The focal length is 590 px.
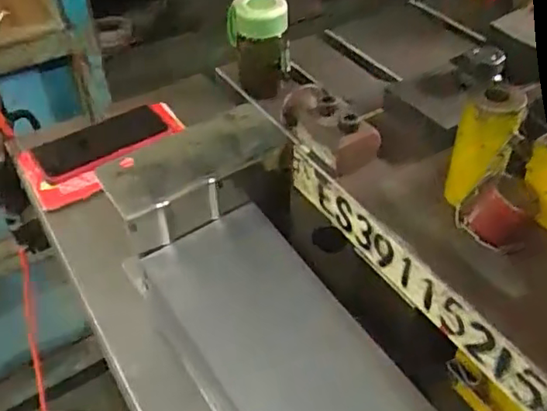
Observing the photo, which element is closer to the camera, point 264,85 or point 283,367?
point 283,367

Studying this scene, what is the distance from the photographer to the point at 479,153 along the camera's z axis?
1.368 feet

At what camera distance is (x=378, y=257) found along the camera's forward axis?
47.7cm

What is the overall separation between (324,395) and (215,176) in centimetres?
20.6

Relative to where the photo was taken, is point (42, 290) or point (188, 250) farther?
point (42, 290)

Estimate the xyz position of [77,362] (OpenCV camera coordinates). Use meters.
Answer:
(-0.508, 0.408, 1.521)

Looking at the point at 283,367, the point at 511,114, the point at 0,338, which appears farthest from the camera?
the point at 0,338

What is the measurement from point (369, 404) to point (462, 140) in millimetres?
216

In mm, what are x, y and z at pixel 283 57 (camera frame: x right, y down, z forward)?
(14, -202, 802)

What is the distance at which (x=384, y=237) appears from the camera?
0.457 meters

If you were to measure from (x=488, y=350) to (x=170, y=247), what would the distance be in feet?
0.903

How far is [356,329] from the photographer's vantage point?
1.562ft

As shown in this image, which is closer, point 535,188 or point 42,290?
point 535,188

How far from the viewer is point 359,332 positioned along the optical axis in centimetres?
47.6

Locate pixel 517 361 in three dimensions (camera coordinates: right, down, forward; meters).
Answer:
(0.157, 0.100, 0.376)

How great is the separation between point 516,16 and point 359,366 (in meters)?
0.411

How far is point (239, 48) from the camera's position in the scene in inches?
31.40

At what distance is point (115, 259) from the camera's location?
28.05 inches

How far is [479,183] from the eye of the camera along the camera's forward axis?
0.431 m

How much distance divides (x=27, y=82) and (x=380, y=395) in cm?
84.7

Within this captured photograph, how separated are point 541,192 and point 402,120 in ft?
0.525

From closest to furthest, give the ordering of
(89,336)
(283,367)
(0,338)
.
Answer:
(283,367)
(0,338)
(89,336)

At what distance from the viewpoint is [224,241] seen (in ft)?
1.708
